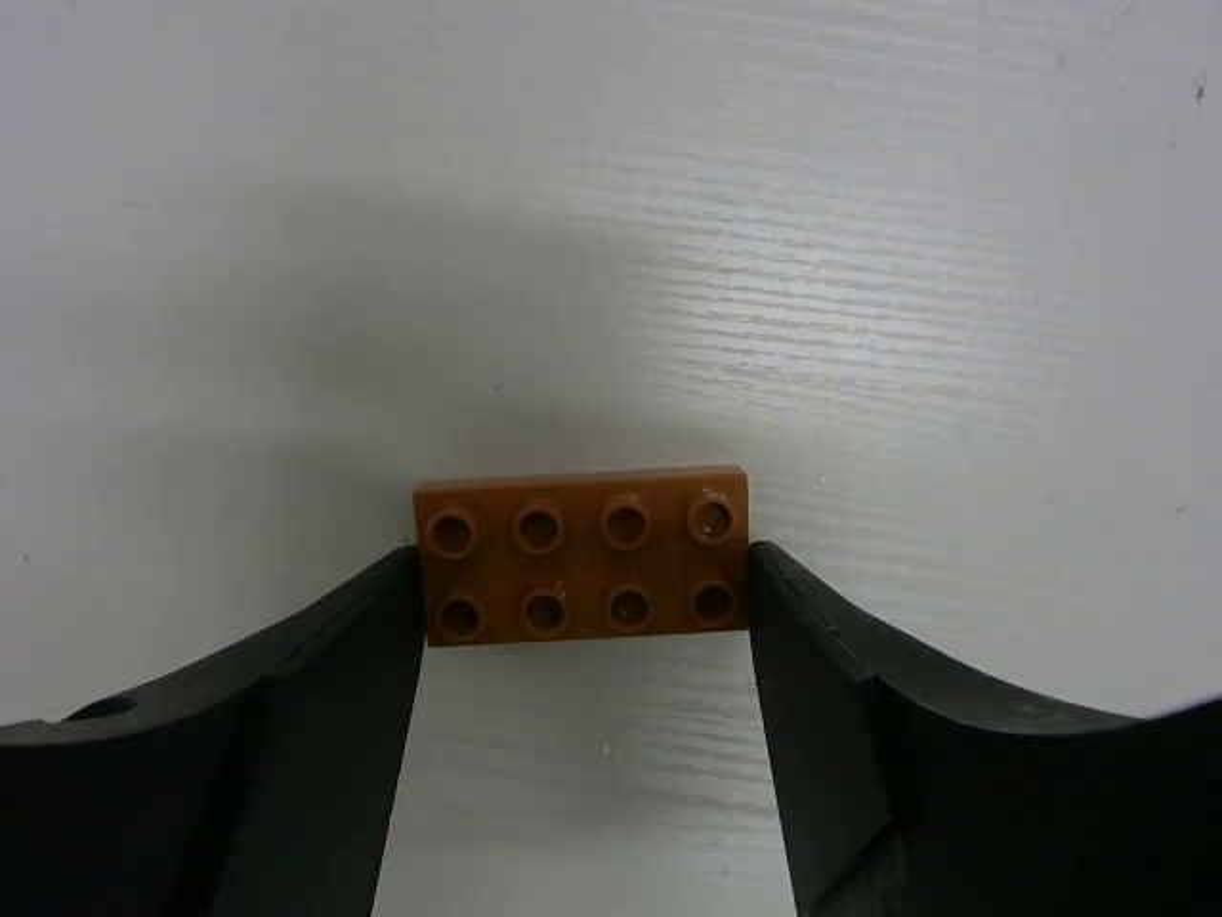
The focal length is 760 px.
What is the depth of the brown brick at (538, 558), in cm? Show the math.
True size ≈ 6.1 cm
Edge pixels: (422, 565), (748, 548)
Size in the image = √((748 − 422)² + (565 − 548)²) = 326 px
Distance from the camera = focal length × true size / size in the image = 760 × 6.1 / 326 = 14.2 cm
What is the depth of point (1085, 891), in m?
0.05
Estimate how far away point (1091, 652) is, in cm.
16.3
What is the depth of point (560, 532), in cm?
13.8
